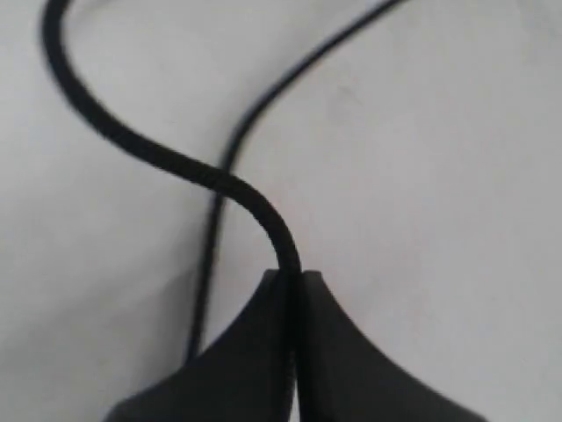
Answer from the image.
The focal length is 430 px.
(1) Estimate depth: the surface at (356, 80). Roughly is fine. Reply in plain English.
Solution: The picture puts the surface at (356, 80) at a depth of 25 cm.
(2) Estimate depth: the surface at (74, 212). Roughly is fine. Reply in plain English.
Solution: The picture puts the surface at (74, 212) at a depth of 19 cm.
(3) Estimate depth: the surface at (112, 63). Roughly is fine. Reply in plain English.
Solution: The picture puts the surface at (112, 63) at a depth of 19 cm.
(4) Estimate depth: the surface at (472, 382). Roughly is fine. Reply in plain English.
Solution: The picture puts the surface at (472, 382) at a depth of 31 cm.
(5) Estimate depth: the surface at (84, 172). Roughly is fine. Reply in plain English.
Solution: The picture puts the surface at (84, 172) at a depth of 19 cm.
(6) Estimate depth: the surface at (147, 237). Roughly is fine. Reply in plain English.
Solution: The picture puts the surface at (147, 237) at a depth of 20 cm.
